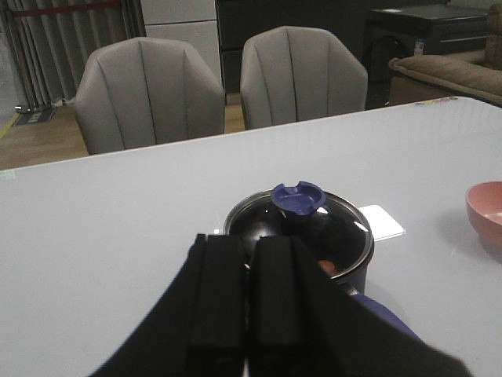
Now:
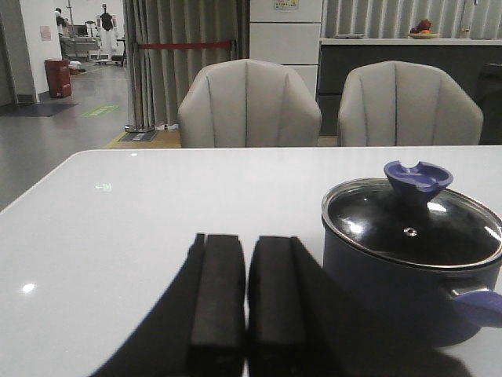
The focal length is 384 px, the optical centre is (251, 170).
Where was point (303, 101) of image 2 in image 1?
[204, 78]
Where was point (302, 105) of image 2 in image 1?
[204, 82]
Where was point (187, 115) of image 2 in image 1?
[84, 108]
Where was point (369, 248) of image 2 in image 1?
hidden
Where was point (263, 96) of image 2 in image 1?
[163, 76]
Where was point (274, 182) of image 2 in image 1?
[185, 184]
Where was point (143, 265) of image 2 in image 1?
[65, 308]
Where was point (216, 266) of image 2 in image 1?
on the gripper
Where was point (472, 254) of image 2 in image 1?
[343, 261]
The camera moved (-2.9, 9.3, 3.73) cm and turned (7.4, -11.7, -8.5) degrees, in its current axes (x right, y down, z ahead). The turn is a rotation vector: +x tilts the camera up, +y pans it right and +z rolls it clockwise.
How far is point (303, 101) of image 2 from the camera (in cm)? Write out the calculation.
Same point in image 1: (204, 78)
Lens distortion: small
Without the rotation = (204, 78) rotated by (-7.4, 11.7, 8.5) degrees = (293, 129)
Parallax in y = 129 - 101 = 28 px
Pixels from centre = 129 - 170 = -41 px
Depth = (focal length * move down - pixels from centre * move ahead) / parallax = (384 * 9.3 - (-41) * 3.73) / 28 = (3571.2 - (-152.93)) / 28 = 3724.13 / 28 = 133.0 cm
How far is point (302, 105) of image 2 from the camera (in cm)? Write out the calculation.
Same point in image 1: (204, 82)
Lens distortion: small
Without the rotation = (204, 82) rotated by (-7.4, 11.7, 8.5) degrees = (292, 133)
Parallax in y = 133 - 105 = 28 px
Pixels from centre = 133 - 170 = -37 px
Depth = (focal length * move down - pixels from centre * move ahead) / parallax = (384 * 9.3 - (-37) * 3.73) / 28 = (3571.2 - (-138.01)) / 28 = 3709.21 / 28 = 132.5 cm
